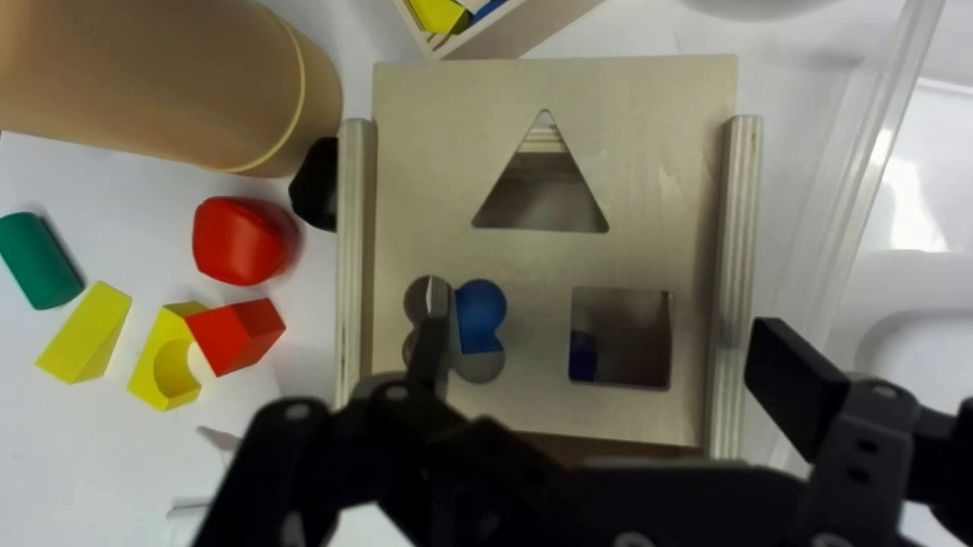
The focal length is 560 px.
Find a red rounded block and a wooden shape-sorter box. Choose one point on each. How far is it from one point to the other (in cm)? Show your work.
Red rounded block: at (245, 230), depth ≈ 31.0 cm
Wooden shape-sorter box: at (663, 150), depth ≈ 17.1 cm
Difference in the image plane ≈ 19.0 cm
Depth difference = 31.0 − 17.1 = 13.9 cm
Distance = √(difference in the image plane² + depth difference²) = √(19.0² + 13.9²) = 23.5 cm
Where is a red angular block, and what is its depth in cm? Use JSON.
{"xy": [238, 329], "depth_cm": 31.6}
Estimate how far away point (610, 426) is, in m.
0.18
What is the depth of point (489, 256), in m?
0.18
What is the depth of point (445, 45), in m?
0.27
